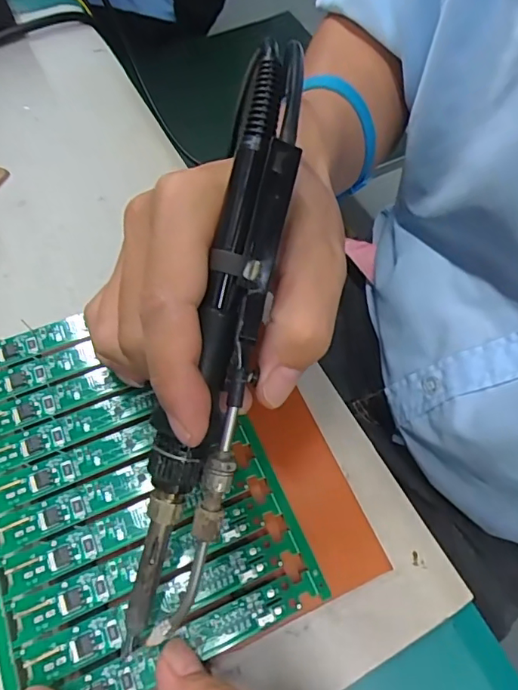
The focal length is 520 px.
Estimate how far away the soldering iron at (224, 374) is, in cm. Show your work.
Opposite edges: (278, 46), (151, 644)
Physical span parallel to the image plane ≈ 21.2 cm
Span in the image = √((278 - 151)² + (644 - 46)²) = 611 px
Depth = focal length × physical span / span in the image = 520 × 21.2 / 611 = 18.0 cm
